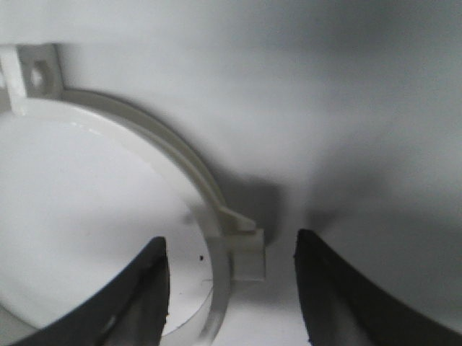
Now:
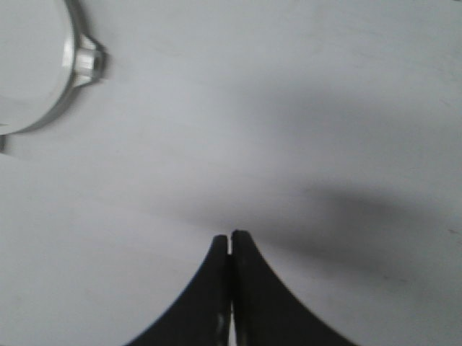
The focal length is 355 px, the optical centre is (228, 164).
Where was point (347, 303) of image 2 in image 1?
out of view
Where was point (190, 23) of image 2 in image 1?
[441, 137]
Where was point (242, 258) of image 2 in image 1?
on the gripper
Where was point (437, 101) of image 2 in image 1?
out of view
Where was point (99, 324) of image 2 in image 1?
out of view
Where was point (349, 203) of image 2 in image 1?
out of view
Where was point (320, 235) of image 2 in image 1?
out of view
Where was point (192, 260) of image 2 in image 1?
out of view
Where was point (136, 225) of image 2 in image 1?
out of view
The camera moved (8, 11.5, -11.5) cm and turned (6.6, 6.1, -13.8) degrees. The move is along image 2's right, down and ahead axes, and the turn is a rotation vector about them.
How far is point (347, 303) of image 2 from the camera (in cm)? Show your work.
Match in image 1: out of view, so can't triangulate
Depth by eye ≈ 26.7 cm
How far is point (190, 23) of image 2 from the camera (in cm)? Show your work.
Match in image 1: (441, 137)
Lens distortion: small
Corrected for the turn = (441, 137) rotated by (-6.6, -6.1, 13.8) degrees = (389, 223)
Disparity in y = 223 − 23 = 200 px
Pixels from centre = 223 − 164 = 59 px
Depth = (focal length × move down − pixels from centre × move ahead) / disparity = (355 × 11.5 − 59 × (-11.5)) / 200 = (4082.5 − (-678.5)) / 200 = 4761 / 200 = 23.8 cm
